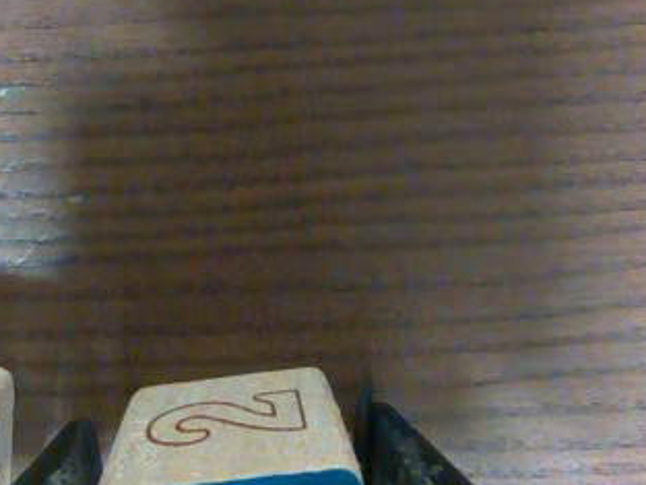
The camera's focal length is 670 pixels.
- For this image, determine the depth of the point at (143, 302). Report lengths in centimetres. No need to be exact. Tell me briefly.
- In camera coordinates, the point at (143, 302) has a depth of 10 centimetres.
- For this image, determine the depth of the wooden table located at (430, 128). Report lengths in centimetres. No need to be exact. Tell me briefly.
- In camera coordinates, the wooden table located at (430, 128) has a depth of 10 centimetres.
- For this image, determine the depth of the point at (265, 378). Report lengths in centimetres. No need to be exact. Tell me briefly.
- In camera coordinates, the point at (265, 378) has a depth of 10 centimetres.
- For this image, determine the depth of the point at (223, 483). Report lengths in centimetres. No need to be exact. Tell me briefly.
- In camera coordinates, the point at (223, 483) has a depth of 7 centimetres.
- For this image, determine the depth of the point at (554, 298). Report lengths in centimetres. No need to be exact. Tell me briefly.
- In camera coordinates, the point at (554, 298) has a depth of 10 centimetres.
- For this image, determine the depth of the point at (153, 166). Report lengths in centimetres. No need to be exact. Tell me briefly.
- In camera coordinates, the point at (153, 166) has a depth of 9 centimetres.
